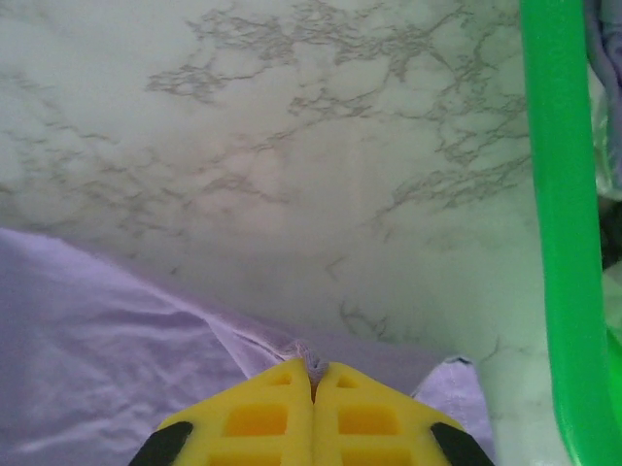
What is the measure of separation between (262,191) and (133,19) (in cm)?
16.8

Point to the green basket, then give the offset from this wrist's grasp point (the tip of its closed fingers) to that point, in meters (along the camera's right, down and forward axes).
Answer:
[559, 223], offset (0.080, -0.040, 0.031)

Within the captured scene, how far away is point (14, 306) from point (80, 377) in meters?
0.09

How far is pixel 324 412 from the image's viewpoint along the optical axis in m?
0.07

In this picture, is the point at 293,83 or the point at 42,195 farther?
the point at 42,195

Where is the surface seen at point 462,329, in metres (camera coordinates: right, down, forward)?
(0.089, 0.055, 0.223)

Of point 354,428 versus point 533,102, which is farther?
point 533,102

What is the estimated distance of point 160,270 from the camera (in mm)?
287

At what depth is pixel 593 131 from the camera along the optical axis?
0.14 meters

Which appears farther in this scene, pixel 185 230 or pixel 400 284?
pixel 185 230

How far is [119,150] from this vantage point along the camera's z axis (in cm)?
29.4

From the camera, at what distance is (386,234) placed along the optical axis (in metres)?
0.23

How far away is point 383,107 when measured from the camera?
0.23m

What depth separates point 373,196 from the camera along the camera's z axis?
0.772ft

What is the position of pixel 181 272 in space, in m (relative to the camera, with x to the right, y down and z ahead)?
(-0.096, 0.027, 0.282)

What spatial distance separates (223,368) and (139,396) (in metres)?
0.08

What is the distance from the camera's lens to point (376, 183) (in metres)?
0.23

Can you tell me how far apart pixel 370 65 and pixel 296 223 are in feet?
0.35
